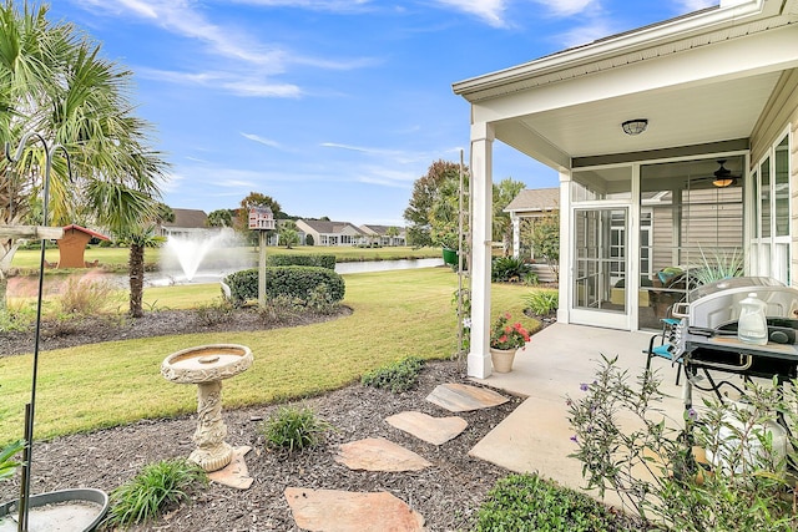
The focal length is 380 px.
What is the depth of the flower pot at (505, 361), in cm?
402.3
